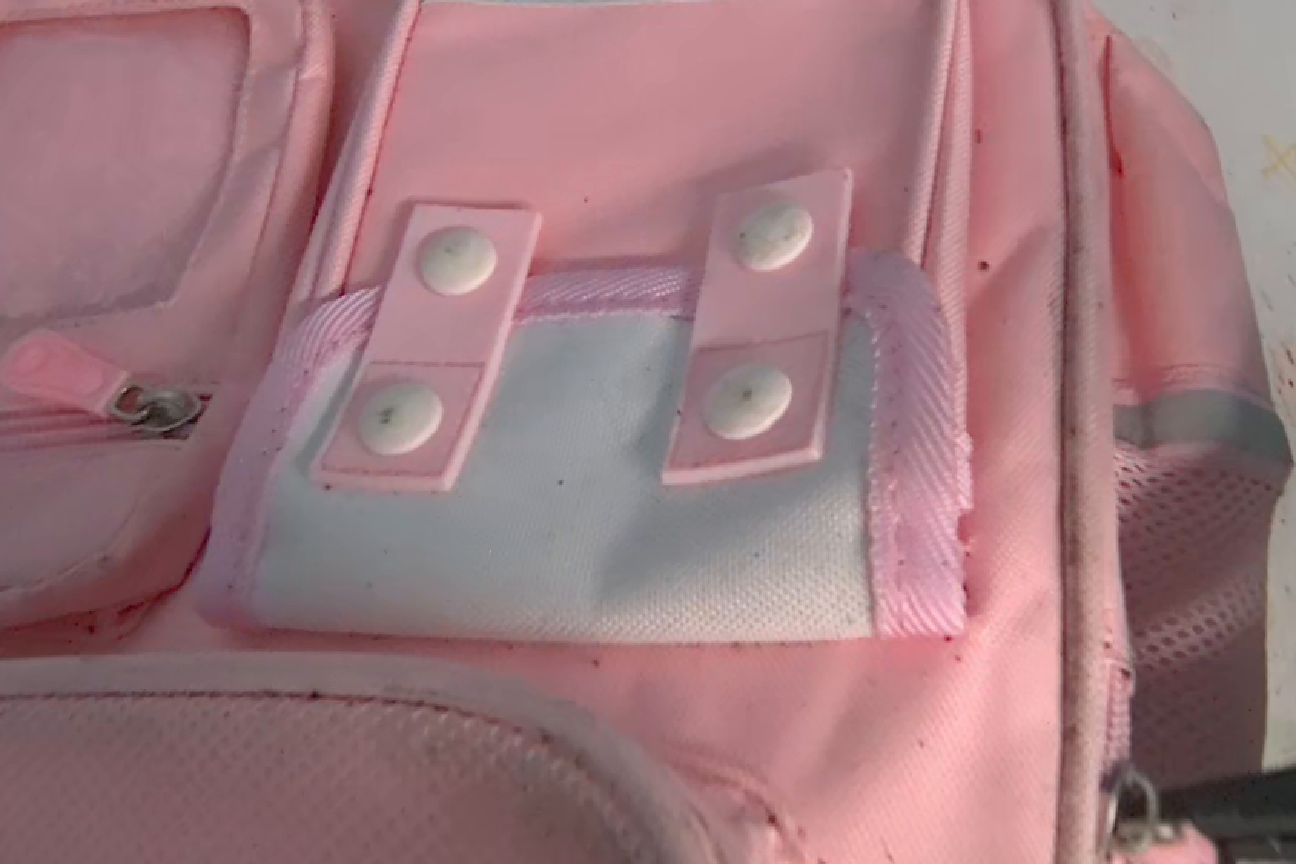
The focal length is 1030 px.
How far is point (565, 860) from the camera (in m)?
0.10
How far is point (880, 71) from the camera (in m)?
0.19
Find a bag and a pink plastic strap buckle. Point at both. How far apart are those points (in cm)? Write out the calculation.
Bag: at (350, 459), depth ≈ 17.0 cm
Pink plastic strap buckle: at (423, 389), depth ≈ 17.3 cm
Difference in the image plane ≈ 1.5 cm
Depth difference = 17.3 − 17.0 = 0.3 cm
Total distance = √(difference in the image plane² + depth difference²) = √(1.5² + 0.3²) = 1.5 cm
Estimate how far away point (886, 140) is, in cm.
18.0
